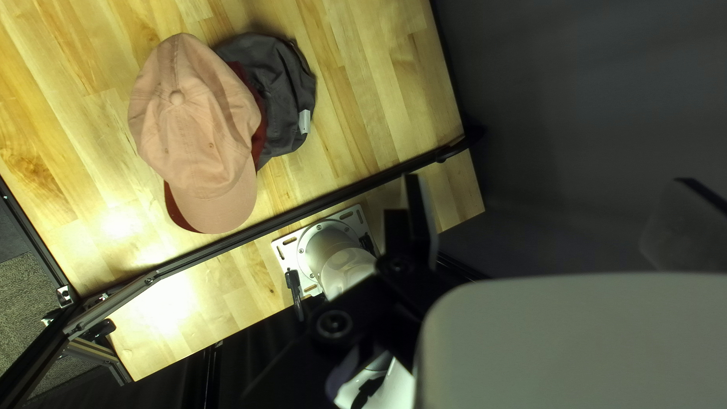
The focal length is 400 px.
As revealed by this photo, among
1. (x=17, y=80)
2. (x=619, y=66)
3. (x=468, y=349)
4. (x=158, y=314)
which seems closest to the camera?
(x=468, y=349)

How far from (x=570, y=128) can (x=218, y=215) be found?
1.766ft

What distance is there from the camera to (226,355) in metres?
0.96

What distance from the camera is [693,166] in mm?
449

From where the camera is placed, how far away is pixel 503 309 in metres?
0.07

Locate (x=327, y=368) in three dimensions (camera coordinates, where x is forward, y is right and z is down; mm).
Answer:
(86, -8, 34)

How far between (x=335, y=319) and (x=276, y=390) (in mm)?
19

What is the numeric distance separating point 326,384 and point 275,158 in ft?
2.11

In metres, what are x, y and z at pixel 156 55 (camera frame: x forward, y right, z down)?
(0.527, -0.271, -0.202)

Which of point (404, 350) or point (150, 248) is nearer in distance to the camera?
point (404, 350)

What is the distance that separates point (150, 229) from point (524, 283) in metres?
0.69

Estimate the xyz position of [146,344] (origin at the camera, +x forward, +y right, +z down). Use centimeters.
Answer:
(68.7, -37.1, 23.4)

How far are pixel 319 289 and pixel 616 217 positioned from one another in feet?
1.68

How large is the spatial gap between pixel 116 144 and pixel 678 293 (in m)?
0.71

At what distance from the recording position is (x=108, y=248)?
641 mm

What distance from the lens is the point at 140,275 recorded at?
2.175 feet

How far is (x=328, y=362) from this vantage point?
8.7 cm

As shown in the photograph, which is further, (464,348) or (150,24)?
(150,24)

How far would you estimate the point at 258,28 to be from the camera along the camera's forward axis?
2.145ft

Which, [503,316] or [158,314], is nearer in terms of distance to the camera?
[503,316]

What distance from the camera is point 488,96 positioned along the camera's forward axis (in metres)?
0.71

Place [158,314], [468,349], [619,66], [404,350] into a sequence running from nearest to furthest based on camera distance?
[468,349] → [404,350] → [619,66] → [158,314]

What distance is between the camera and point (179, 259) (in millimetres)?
674
